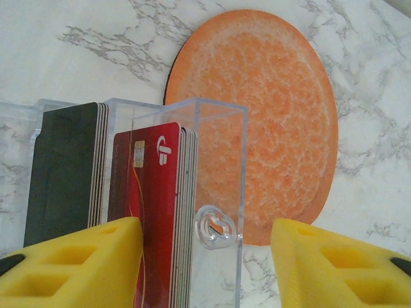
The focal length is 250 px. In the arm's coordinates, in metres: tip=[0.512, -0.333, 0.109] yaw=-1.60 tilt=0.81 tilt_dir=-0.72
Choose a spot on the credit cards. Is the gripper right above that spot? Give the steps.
Credit cards: at (154, 205)
Going straight down, the gripper lands at: (133, 204)
Offset right in the image ≈ -0.017 m, ignoring height (the point only appears right of the landing spot because of the viewpoint)
Offset up in the image ≈ 0.009 m
Image right, in the arm's axes = (cos(yaw), sin(yaw)) = (cos(-1.60), sin(-1.60)) = (-0.029, -1.000)
Image up, in the arm's axes = (-sin(yaw), cos(yaw)) = (1.000, -0.029)
Move = offset right × image right + offset up × image up = -0.017 × (-0.029, -1.000) + 0.009 × (1.000, -0.029) = (0.009, 0.017) m
Target = tip + move = (0.512, -0.333) + (0.009, 0.017) = (0.521, -0.316) m
Distance to move = √(0.009² + 0.017²) = 0.019 m
Lined up (within 0.02 m)? 0.019 < 0.02, so yes
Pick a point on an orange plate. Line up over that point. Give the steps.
Orange plate: at (257, 122)
Going straight down, the gripper lands at: (133, 204)
Offset right in the image ≈ 0.107 m
Offset up in the image ≈ 0.067 m
Image right, in the arm's axes = (cos(yaw), sin(yaw)) = (cos(-1.60), sin(-1.60)) = (-0.029, -1.000)
Image up, in the arm's axes = (-sin(yaw), cos(yaw)) = (1.000, -0.029)
Move = offset right × image right + offset up × image up = 0.107 × (-0.029, -1.000) + 0.067 × (1.000, -0.029) = (0.064, -0.109) m
Target = tip + move = (0.512, -0.333) + (0.064, -0.109) = (0.576, -0.442) m
Distance to move = √(0.064² + (-0.109)²) = 0.126 m
Already lined up (within 0.02 m)? 0.126 ≥ 0.02, so no
